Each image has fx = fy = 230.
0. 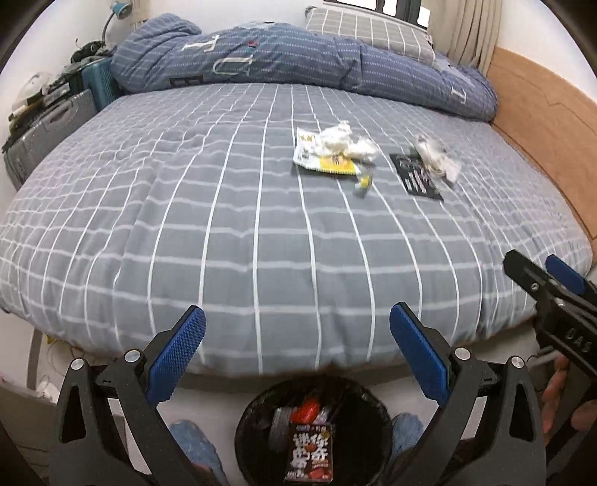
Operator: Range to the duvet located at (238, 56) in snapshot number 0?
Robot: 0.595 m
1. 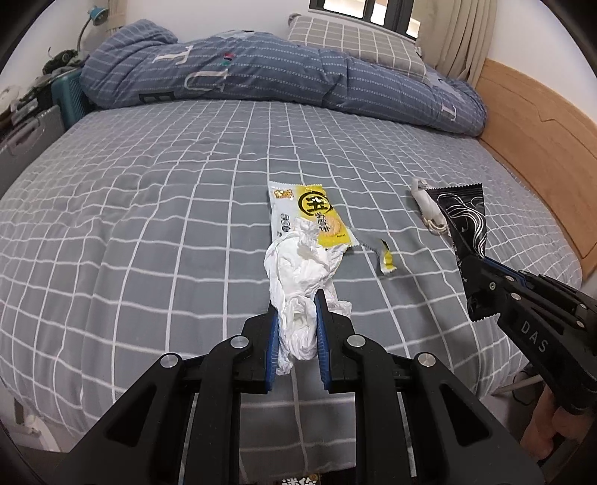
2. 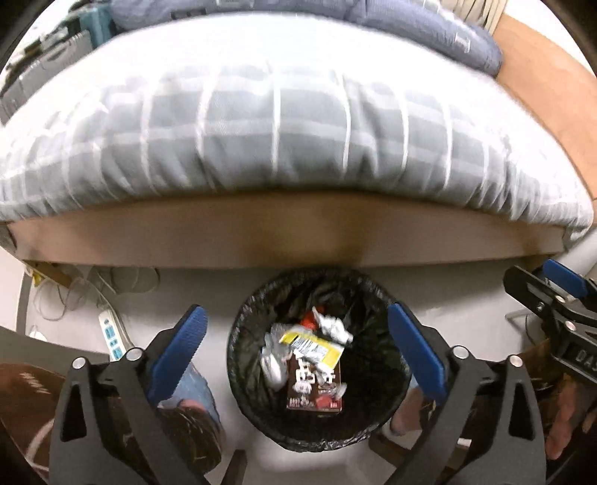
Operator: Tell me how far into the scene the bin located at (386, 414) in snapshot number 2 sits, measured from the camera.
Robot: 0.249 m
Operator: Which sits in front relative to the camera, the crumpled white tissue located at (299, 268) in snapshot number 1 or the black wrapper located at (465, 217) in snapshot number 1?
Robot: The crumpled white tissue
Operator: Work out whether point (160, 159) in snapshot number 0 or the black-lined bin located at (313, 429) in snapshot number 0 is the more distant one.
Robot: The black-lined bin located at (313, 429) in snapshot number 0
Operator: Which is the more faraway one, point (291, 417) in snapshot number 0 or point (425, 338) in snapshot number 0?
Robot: Point (291, 417) in snapshot number 0
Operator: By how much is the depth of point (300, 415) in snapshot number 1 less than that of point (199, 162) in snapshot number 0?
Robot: 0.146 m
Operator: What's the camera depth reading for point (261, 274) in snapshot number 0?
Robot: 0.183 m
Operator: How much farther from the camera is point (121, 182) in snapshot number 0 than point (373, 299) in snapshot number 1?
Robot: 0.041 m
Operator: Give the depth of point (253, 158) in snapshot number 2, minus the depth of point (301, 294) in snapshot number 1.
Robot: 0.031 m
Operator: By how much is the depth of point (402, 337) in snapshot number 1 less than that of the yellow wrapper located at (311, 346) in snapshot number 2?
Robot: 0.212 m
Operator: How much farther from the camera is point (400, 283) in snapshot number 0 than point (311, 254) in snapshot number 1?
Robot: 0.068 m
